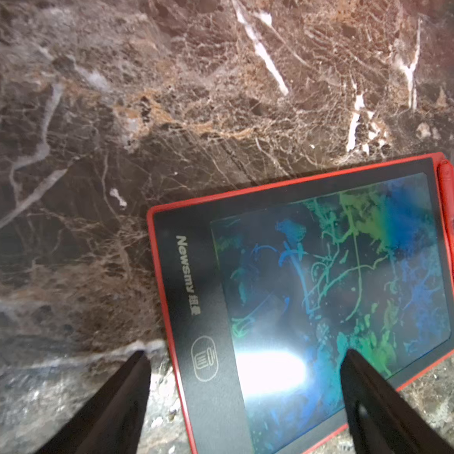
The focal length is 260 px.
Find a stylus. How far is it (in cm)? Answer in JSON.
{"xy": [449, 201], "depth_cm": 19.7}
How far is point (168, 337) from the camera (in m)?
0.12
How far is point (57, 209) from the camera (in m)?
0.11
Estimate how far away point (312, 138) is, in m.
0.16
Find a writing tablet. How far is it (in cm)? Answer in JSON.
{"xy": [313, 267], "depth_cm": 15.1}
